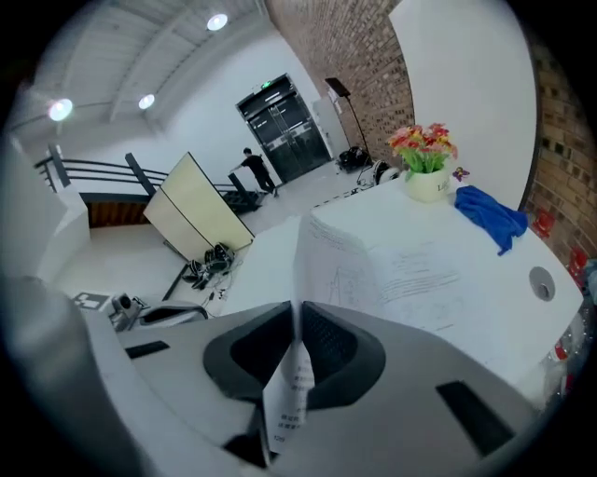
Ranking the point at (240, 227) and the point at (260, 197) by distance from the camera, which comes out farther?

The point at (260, 197) lies farther out.

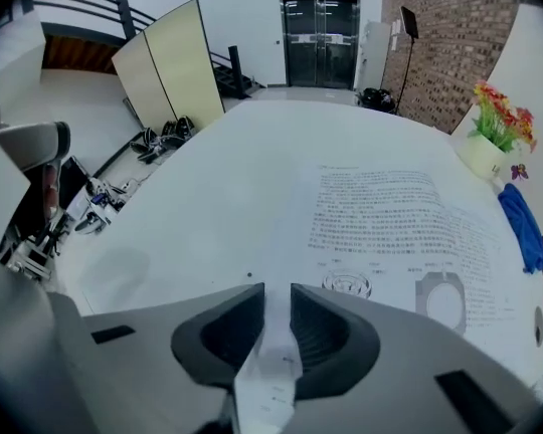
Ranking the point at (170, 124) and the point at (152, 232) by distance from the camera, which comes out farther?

The point at (170, 124) lies farther out.

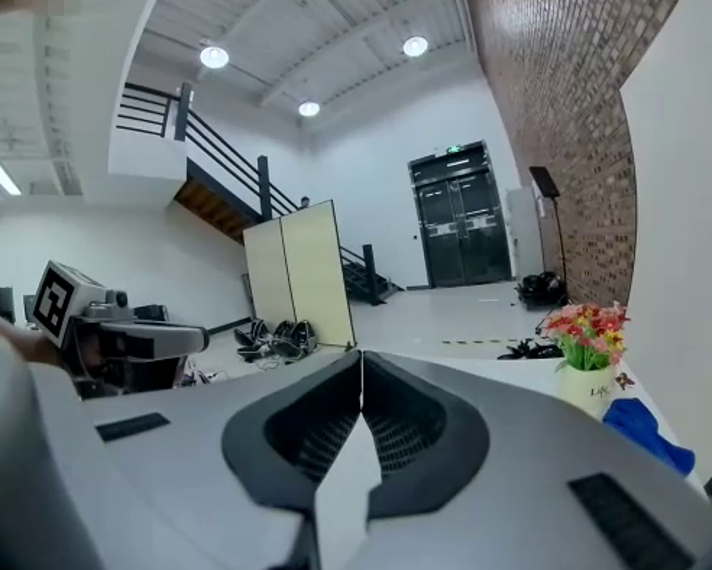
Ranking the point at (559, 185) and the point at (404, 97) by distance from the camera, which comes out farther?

The point at (404, 97) lies farther out.

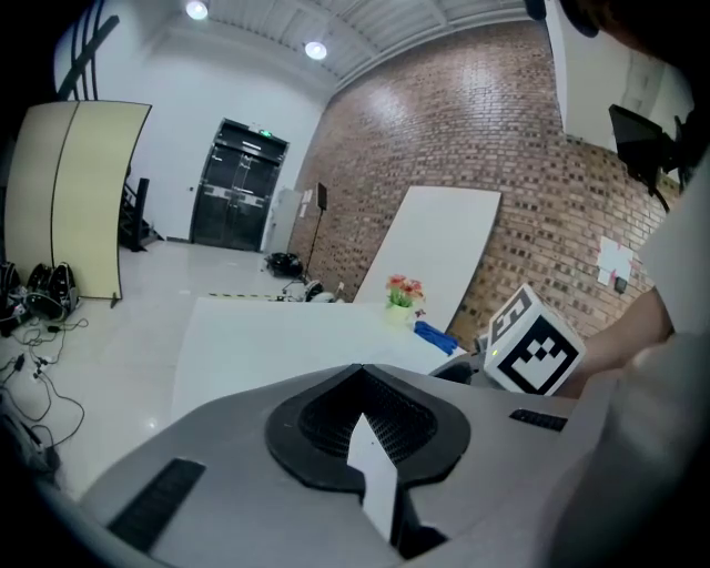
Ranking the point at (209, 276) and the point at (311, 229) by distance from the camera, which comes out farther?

The point at (311, 229) lies farther out.

